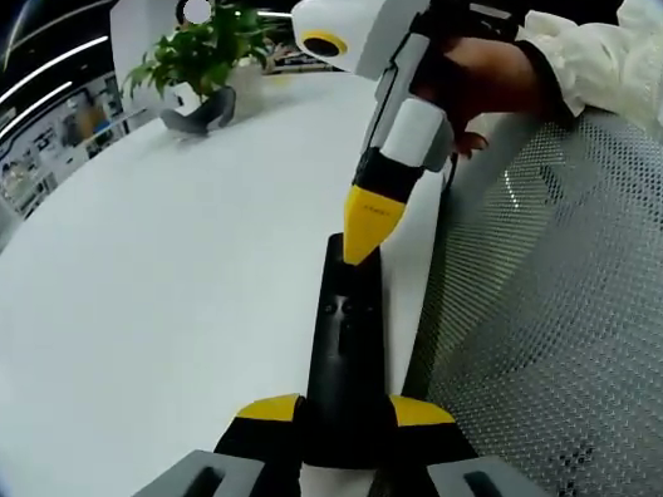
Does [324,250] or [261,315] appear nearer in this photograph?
[261,315]

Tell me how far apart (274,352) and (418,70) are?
0.537ft

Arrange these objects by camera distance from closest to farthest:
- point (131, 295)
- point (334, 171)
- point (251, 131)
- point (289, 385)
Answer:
point (289, 385)
point (131, 295)
point (334, 171)
point (251, 131)

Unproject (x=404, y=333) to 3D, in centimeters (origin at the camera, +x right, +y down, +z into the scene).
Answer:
(4.2, 4.9, 14.4)

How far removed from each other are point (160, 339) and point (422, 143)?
0.647 ft

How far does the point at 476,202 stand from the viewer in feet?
0.627

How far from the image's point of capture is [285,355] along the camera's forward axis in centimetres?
14.1

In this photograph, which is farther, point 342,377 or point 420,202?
point 420,202

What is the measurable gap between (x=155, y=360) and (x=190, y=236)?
0.125 meters

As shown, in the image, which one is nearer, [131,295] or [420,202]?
[131,295]

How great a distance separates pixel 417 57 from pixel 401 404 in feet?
0.478

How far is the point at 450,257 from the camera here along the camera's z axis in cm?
18.8

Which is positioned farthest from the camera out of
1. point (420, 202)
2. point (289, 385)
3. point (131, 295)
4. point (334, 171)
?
point (334, 171)

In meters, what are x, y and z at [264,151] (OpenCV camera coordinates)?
(-0.098, -0.141, 0.359)

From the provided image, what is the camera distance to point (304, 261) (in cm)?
19.4

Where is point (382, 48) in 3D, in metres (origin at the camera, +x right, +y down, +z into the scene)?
(0.026, -0.113, 0.115)

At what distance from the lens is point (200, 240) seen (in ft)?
0.727

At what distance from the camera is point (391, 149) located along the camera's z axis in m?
0.112

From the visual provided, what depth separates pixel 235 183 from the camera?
0.291m

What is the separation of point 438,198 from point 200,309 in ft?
0.756

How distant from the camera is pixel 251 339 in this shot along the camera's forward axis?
0.149m

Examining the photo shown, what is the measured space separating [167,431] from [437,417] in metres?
0.143

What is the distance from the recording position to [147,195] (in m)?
0.306
